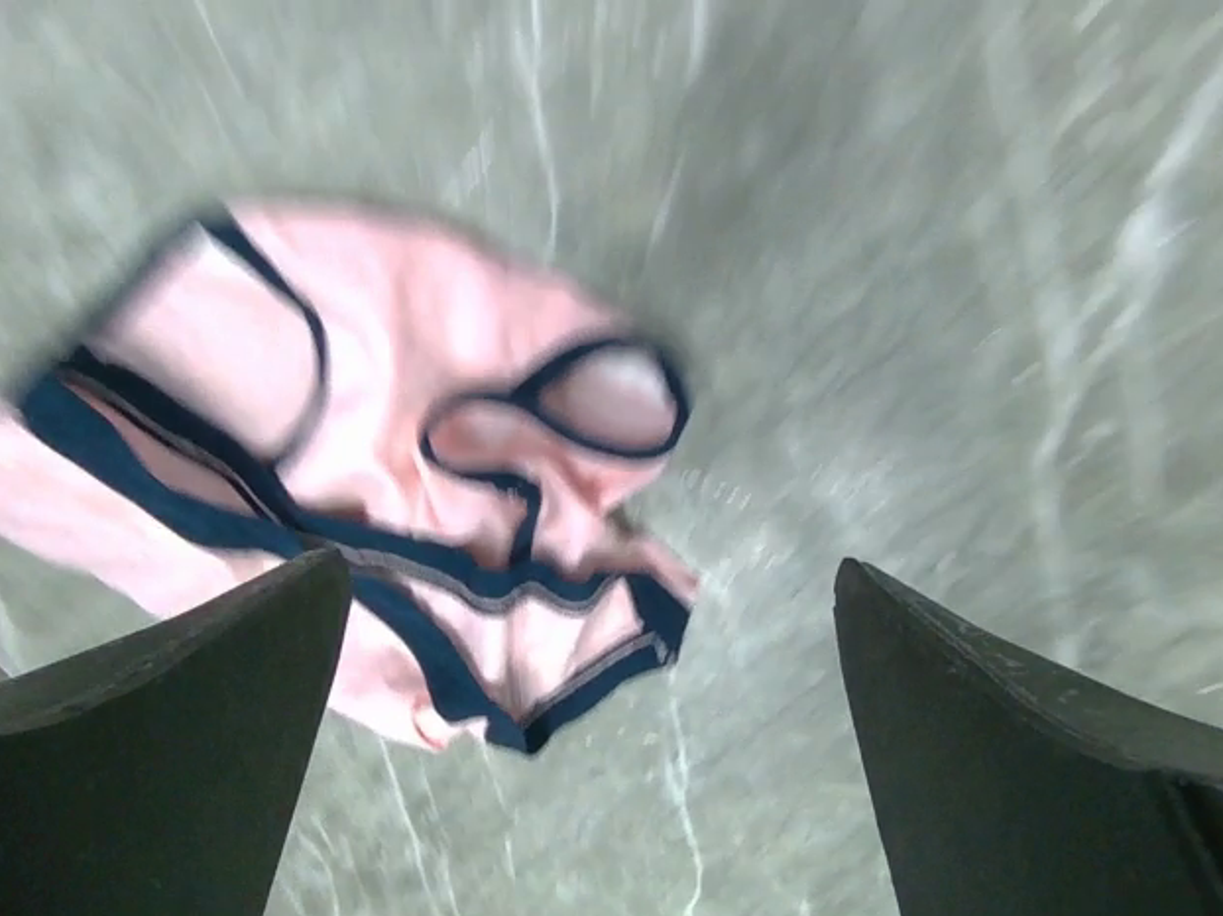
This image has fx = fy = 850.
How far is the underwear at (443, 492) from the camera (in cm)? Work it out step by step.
Actual size: about 20.9 cm
Opposite edges: (97, 312), (686, 619)
Size in pixels = sqrt((686 - 97)^2 + (619 - 312)^2) = 664 px
Depth = focal length * actual size / size in pixels = 850 * 20.9 / 664 = 26.8 cm
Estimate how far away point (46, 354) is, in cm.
26.8
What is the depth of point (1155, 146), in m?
0.223
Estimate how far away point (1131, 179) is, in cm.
22.6
